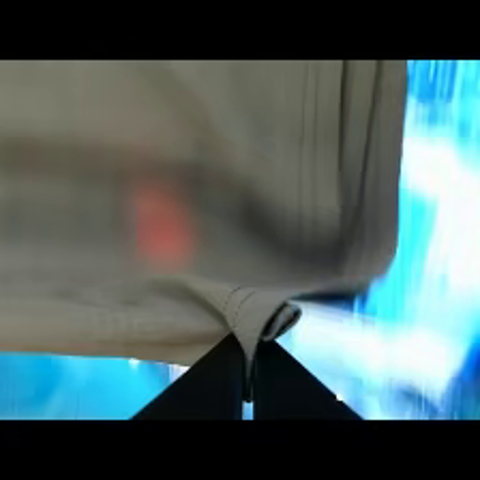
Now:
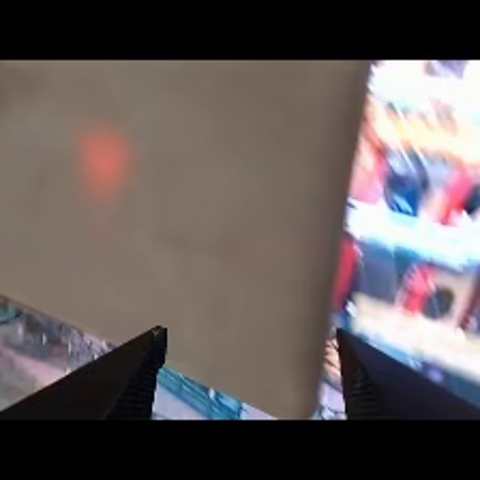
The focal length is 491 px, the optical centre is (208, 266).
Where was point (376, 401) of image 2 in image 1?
on the gripper
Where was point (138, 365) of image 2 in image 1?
on the gripper
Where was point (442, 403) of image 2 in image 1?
on the gripper
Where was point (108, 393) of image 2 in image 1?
on the gripper
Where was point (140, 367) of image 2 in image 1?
on the gripper
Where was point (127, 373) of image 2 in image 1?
on the gripper
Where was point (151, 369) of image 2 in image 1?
on the gripper
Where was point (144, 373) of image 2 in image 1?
on the gripper
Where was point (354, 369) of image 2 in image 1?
on the gripper
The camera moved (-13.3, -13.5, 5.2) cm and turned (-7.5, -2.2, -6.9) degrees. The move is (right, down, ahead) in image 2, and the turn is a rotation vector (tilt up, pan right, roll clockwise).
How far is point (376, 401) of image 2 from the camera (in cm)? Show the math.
Match in image 1: it moves with the camera, so can't triangulate
Depth: about 12.9 cm
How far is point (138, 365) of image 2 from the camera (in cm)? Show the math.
Match in image 1: it moves with the camera, so can't triangulate
Depth: about 13.7 cm
